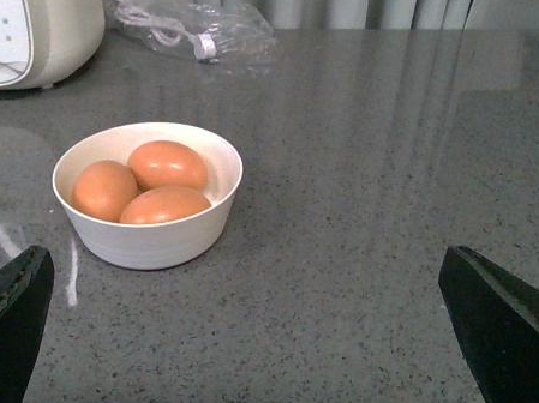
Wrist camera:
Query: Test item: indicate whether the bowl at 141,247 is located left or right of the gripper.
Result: Left
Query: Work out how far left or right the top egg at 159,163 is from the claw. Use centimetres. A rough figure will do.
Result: Left: 4 cm
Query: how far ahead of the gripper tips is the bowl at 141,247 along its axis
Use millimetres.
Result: 125 mm
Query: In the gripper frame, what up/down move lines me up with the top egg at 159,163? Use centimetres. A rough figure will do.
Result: Down: 9 cm
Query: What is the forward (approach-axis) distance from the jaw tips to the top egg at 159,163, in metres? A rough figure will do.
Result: 0.19 m
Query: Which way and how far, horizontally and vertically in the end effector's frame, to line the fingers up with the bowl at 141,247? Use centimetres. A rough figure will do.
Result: Left: 4 cm and down: 11 cm
